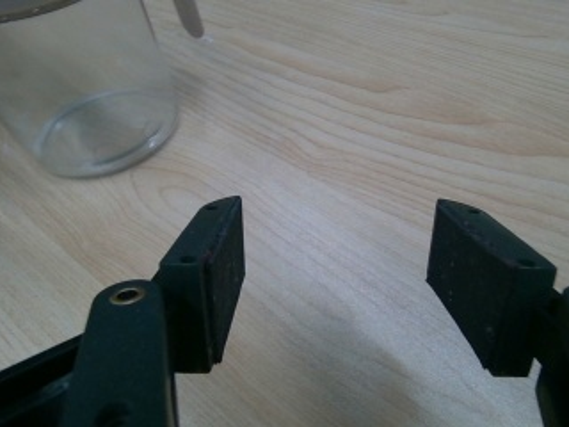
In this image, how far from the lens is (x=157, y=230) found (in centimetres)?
16.4

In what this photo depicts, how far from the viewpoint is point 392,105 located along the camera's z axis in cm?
20.2

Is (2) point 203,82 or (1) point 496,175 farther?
(2) point 203,82

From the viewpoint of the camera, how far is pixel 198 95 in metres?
0.223

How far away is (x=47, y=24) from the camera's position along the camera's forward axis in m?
0.138

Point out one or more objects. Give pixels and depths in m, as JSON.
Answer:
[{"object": "mug", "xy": [72, 88], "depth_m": 0.156}]

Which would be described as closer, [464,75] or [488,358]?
[488,358]

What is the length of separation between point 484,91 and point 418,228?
0.104 meters

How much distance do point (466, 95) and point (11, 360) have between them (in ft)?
0.760

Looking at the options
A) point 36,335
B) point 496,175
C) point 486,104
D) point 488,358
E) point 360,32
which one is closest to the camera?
point 488,358

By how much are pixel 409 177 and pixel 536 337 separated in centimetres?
11.0

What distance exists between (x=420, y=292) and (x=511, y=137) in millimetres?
99

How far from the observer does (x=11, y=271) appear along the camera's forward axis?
0.519 feet

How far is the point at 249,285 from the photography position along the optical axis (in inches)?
5.66

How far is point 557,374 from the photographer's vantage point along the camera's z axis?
0.061 m

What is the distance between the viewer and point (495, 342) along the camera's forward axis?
0.071m

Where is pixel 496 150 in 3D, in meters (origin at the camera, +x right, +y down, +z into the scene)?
(0.099, -0.030, 0.175)

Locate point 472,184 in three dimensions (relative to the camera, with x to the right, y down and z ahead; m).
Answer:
(0.082, -0.013, 0.164)
